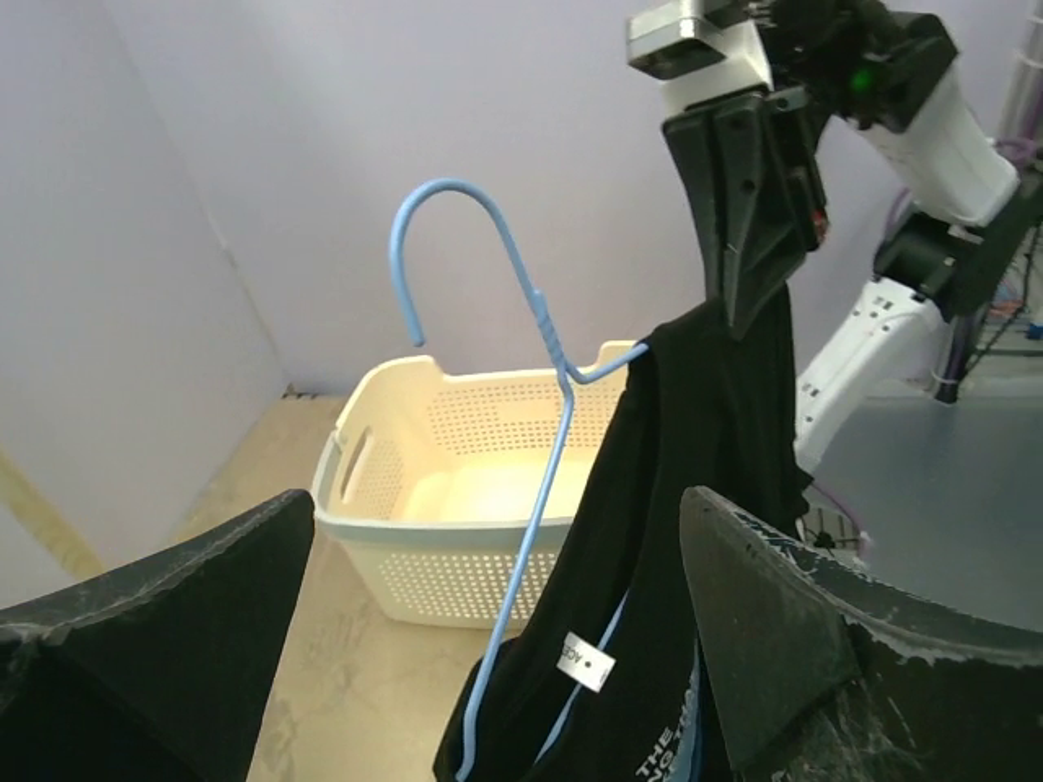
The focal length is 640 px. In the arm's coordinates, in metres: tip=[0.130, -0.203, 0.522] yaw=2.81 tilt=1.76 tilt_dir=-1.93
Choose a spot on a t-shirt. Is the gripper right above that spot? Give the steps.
T-shirt: at (704, 416)
Spot straight below the gripper: below the picture
Offset right in the picture ~ 0.087 m
Offset up in the picture ~ 0.161 m
Picture right, in the arm's axes = (cos(yaw), sin(yaw)) = (cos(2.81), sin(2.81)) = (-0.946, 0.326)
Picture up, in the arm's axes = (-sin(yaw), cos(yaw)) = (-0.326, -0.946)
Move = offset right * picture right + offset up * picture up = 0.087 * (-0.946, 0.326) + 0.161 * (-0.326, -0.946) = (-0.135, -0.124) m
Goal = tip + move = (0.130, -0.203) + (-0.135, -0.124) = (-0.005, -0.327) m
Distance to move = sqrt((-0.135)**2 + (-0.124)**2) = 0.183 m
Lined up (within 0.02 m)? 0.183 >= 0.02, so no
